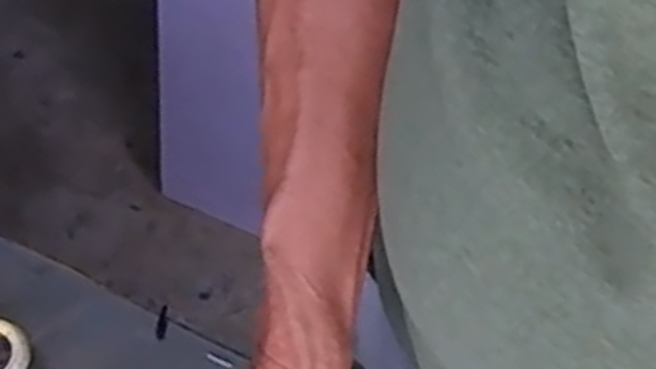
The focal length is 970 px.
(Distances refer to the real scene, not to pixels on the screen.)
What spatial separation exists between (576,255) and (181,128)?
3.778ft

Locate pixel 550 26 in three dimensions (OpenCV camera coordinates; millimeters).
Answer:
(57, -40, 252)

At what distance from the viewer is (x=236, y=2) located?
1.21m

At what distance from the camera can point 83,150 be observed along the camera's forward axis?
5.060 ft

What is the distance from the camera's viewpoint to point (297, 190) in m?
0.37

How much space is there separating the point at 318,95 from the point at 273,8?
0.04 m

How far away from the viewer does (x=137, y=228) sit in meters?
1.45

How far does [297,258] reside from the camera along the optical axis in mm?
368

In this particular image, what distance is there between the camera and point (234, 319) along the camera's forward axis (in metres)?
1.36

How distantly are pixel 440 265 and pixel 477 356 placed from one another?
0.03 metres

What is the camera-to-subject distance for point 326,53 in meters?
0.37

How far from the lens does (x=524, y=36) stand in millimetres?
256

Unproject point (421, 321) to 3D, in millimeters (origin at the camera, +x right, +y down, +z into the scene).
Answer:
(31, 46, 318)

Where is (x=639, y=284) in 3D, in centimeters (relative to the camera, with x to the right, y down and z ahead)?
(7.5, 2.4, 22.9)

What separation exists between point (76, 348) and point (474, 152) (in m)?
0.31

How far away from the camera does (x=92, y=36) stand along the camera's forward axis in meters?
1.66
